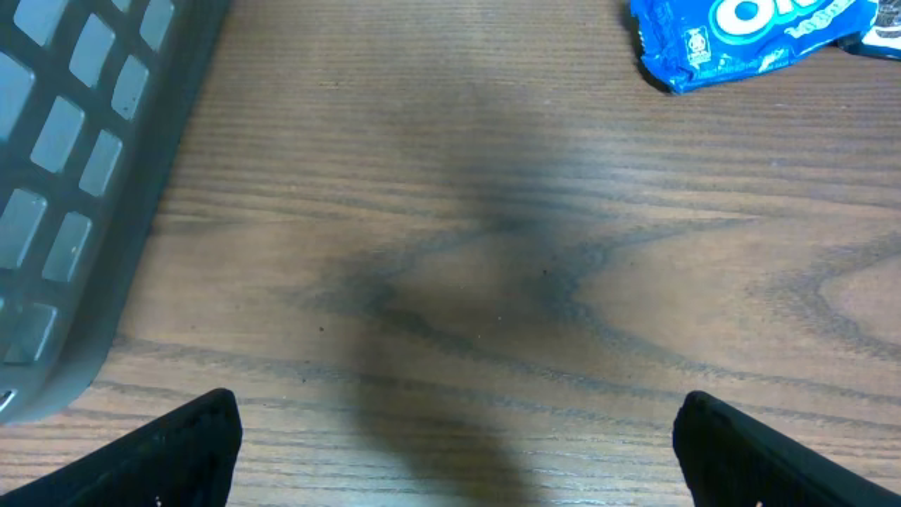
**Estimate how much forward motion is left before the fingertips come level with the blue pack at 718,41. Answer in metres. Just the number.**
0.170

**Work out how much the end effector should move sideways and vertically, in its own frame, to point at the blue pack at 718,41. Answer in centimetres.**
right: 12.8, then up: 6.8

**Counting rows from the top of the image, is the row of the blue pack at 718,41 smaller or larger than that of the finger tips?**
smaller

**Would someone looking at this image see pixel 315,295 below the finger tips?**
no

